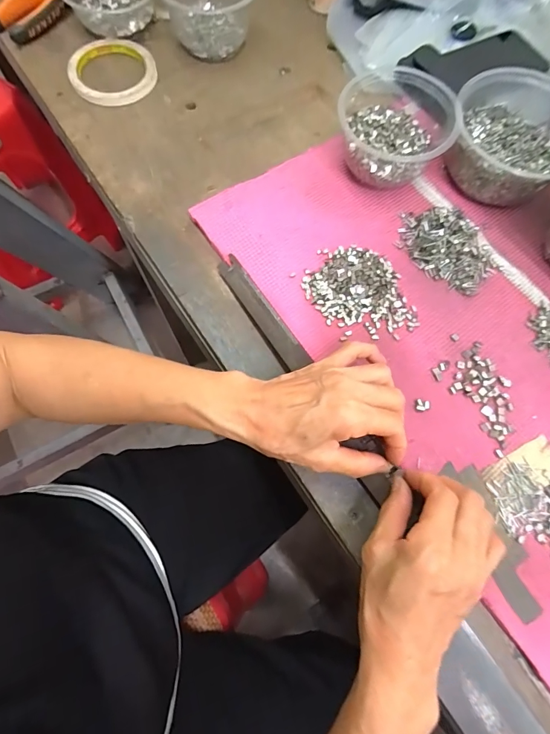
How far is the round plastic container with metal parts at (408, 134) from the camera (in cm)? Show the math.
Opposite edges: (338, 120), (462, 120)
Actual size ≈ 12.8 cm
Size in the image = 462 − 338 = 124 px
Focal length ≈ 390 px
Distance from the camera = focal length × actual size ÷ size in the image = 390 × 12.8 ÷ 124 = 40.3 cm
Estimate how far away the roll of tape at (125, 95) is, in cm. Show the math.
Opposite edges: (67, 73), (157, 73)
Actual size ≈ 10.6 cm
Size in the image = 157 − 67 = 90 px
Distance from the camera = focal length × actual size ÷ size in the image = 390 × 10.6 ÷ 90 = 45.9 cm
